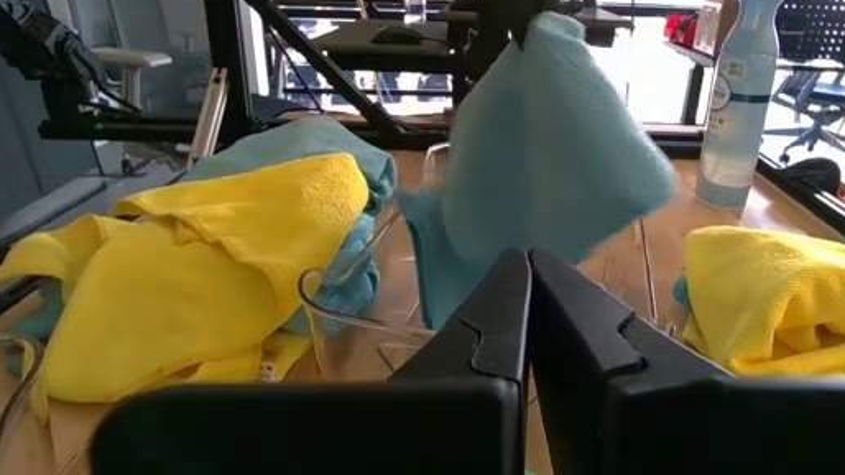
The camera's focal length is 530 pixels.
### fingertips—the yellow cloth at pixel (809, 304) distance? Round it. Spell it out.
Twenty-seven centimetres

